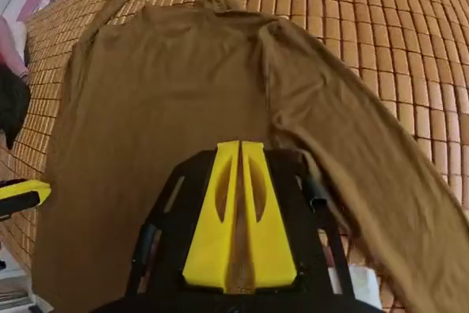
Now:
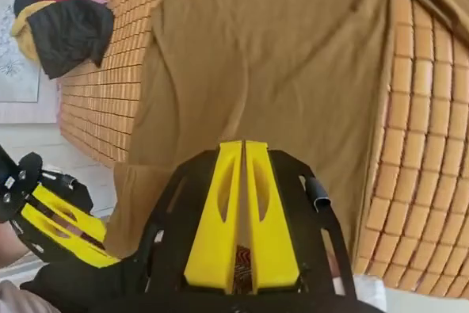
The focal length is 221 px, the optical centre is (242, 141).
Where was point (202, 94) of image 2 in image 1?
[96, 237]
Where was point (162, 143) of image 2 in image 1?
[61, 266]
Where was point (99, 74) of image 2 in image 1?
[9, 156]
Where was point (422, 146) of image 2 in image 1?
out of view
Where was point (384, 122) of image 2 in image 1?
hidden
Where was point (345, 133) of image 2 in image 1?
out of view
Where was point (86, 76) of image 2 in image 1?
out of view
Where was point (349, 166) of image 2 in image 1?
out of view
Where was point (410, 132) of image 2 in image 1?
out of view
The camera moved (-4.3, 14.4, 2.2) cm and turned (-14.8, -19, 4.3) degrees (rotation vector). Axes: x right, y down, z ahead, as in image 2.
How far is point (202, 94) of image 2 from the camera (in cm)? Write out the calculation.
Same point in image 1: (96, 237)
Lens distortion: too large to triangulate
Depth by eye ≈ 32.9 cm
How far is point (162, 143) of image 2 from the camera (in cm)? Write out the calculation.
Same point in image 1: (61, 266)
Lens distortion: too large to triangulate
Depth by eye ≈ 38.3 cm
